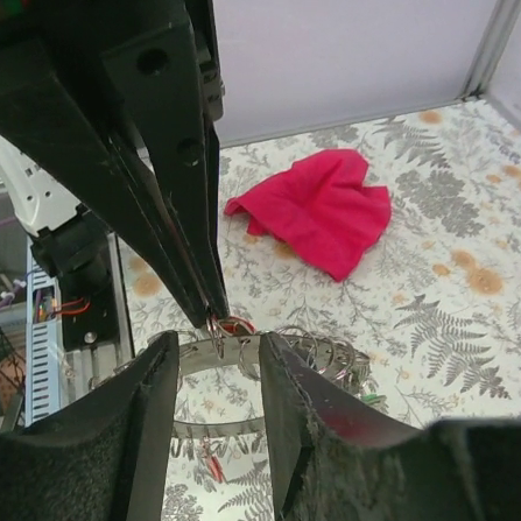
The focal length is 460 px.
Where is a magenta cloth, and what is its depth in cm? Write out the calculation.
Location: (317, 211)
Edges: (278, 172), (371, 247)
Apparent size = √((371 - 278)² + (247 - 172)²) = 119 px
Real size ≈ 16.2 cm
Depth = focal length × real size / apparent size = 460 × 16.2 / 119 = 62.6 cm
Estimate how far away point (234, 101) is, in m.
0.801
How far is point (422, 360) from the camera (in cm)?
54.0
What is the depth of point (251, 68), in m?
0.759
